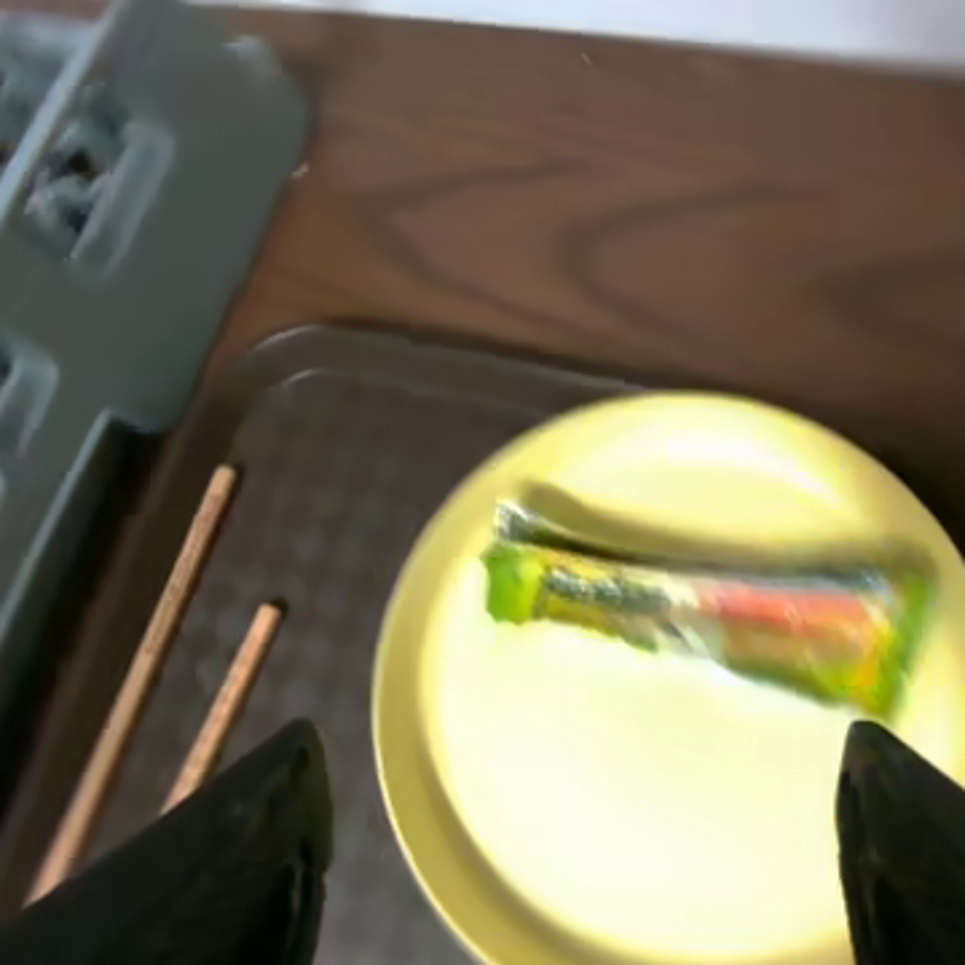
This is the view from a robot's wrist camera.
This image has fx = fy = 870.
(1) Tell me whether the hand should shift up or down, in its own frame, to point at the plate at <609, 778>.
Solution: Move the gripper down.
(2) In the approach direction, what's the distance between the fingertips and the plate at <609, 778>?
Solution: About 134 millimeters, forward only.
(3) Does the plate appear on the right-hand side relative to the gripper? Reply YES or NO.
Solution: YES
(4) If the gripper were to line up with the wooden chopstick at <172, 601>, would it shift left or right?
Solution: That's left.
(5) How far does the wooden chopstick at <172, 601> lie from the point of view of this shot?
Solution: Its depth is about 315 millimeters.
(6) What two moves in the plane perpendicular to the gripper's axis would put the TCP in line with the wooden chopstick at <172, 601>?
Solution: It's 147 millimeters left and 101 millimeters down.
